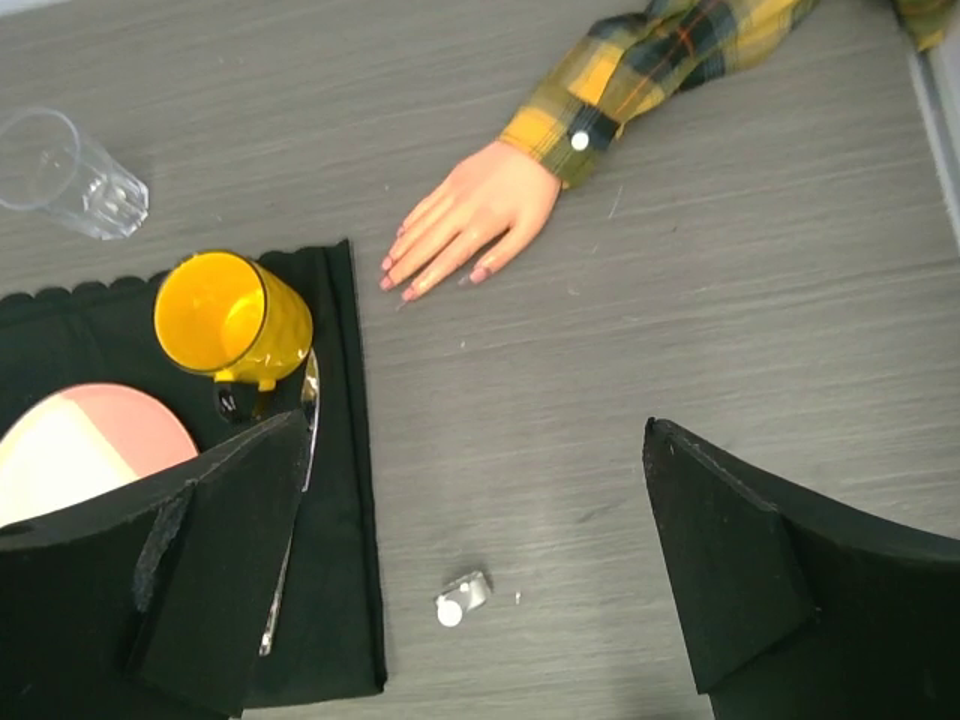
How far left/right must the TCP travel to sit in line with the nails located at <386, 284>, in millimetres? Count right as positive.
-75
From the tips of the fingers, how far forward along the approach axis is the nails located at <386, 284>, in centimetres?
26.5
